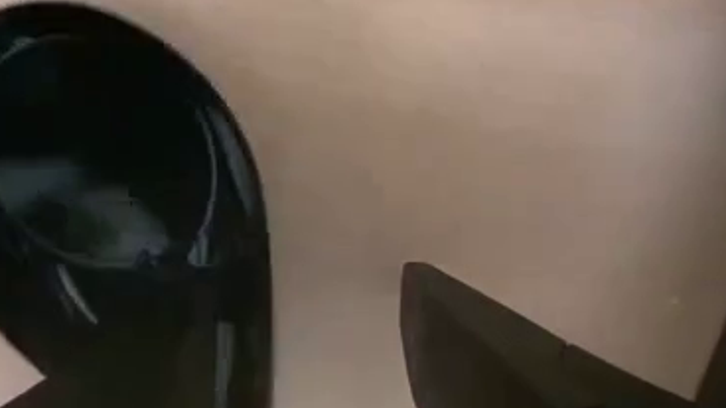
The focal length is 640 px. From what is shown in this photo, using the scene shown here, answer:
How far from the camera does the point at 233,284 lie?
0.10m

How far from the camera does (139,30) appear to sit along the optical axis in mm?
94

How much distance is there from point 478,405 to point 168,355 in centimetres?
3.8

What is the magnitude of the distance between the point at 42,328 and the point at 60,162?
0.03m

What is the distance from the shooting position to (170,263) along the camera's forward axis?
0.335ft

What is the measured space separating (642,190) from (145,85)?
0.08 meters

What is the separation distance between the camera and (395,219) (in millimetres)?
112

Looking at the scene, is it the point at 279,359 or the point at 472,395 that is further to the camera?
the point at 279,359

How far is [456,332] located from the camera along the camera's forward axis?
0.09 meters

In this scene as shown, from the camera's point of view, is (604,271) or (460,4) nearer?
(460,4)

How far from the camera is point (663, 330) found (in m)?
0.13

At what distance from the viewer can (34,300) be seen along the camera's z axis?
0.325 feet

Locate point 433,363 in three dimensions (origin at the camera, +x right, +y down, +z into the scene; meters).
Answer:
(0.009, 0.023, 0.094)

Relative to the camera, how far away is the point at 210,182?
0.328ft

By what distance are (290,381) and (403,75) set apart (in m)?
0.06

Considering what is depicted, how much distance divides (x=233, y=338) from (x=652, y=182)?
0.246 ft

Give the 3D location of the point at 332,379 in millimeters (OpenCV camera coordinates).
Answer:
(-6, 33, 121)

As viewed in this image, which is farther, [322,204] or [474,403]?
[322,204]

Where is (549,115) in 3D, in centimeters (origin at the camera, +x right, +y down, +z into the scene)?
(2.9, -1.4, 10.9)

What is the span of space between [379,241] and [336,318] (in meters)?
0.02

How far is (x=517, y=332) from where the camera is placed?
83 mm
